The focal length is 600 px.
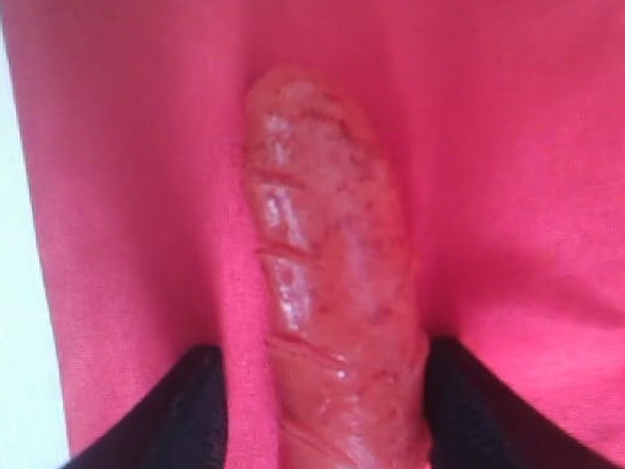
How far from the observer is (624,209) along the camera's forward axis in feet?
0.37

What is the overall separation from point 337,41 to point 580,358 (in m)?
0.08

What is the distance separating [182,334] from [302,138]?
51 mm

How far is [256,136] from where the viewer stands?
0.347 feet

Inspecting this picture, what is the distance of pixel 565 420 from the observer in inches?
4.77

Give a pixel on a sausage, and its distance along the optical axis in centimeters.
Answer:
[338, 318], 10.5 centimeters

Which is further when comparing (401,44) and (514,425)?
(401,44)

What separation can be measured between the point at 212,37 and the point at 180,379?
0.06m

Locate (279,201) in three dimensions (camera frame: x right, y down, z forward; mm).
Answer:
(-6, -6, 105)

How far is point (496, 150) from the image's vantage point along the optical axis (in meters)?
0.11

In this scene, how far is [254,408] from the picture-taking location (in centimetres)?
12.9

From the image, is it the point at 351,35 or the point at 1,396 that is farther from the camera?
the point at 1,396

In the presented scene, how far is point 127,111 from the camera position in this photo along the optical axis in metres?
0.12

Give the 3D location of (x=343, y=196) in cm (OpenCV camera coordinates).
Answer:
(0.5, -0.7, 10.3)

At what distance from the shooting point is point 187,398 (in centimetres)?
9.6

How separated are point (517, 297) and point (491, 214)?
17 mm

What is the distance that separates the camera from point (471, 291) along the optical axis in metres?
0.12
